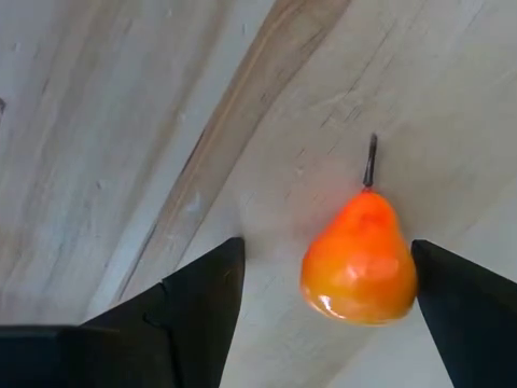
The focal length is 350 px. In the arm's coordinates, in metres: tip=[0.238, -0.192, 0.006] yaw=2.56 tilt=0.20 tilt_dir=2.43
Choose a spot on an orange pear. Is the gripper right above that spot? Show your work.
Orange pear: at (359, 262)
Going straight down, the gripper lands at: (326, 258)
Offset right in the image ≈ 0.001 m
Offset up in the image ≈ 0.011 m
Image right, in the arm's axes = (cos(yaw), sin(yaw)) = (cos(2.56), sin(2.56)) = (-0.836, 0.549)
Image up, in the arm's axes = (-sin(yaw), cos(yaw)) = (-0.549, -0.836)
Move = offset right · image right + offset up · image up = 0.001 · (-0.836, 0.549) + 0.011 · (-0.549, -0.836) = (-0.007, -0.009) m
New position = tip + move = (0.238, -0.192) + (-0.007, -0.009) = (0.231, -0.201) m
Distance to move = √((-0.007)² + (-0.009)²) = 0.011 m
Lined up (within 0.02 m)? 0.011 < 0.02, so yes
